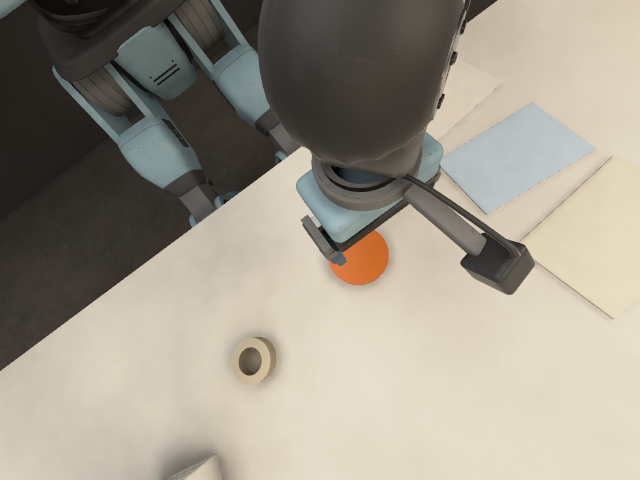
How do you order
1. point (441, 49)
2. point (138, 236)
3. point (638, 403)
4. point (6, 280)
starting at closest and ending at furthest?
point (441, 49), point (638, 403), point (138, 236), point (6, 280)

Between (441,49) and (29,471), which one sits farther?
(29,471)

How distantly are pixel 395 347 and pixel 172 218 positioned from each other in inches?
61.13

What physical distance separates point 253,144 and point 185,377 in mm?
1391

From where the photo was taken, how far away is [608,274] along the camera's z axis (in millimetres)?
279

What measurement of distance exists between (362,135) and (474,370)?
1.078ft

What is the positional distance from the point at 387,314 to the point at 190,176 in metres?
0.646

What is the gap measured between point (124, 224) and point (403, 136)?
195.8 cm

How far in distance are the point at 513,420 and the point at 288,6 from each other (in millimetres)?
401

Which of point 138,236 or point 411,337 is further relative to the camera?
point 138,236

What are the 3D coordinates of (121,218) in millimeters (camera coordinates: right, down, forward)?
(-1315, -142, 1567)

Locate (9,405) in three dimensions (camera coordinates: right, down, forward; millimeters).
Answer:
(-570, 304, 434)

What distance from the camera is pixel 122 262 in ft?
4.762

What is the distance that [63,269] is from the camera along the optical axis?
5.107ft

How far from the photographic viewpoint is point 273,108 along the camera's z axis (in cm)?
9.6

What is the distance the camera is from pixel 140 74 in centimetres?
57.3

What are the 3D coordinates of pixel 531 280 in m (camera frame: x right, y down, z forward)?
(0.267, 0.051, 0.298)

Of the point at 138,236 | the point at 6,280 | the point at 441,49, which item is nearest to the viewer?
the point at 441,49

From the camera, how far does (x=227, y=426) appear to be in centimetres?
33.4

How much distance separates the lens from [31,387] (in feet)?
1.424

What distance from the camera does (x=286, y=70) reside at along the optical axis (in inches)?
2.97

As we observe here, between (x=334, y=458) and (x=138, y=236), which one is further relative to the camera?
(x=138, y=236)

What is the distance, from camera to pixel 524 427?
10.24 inches
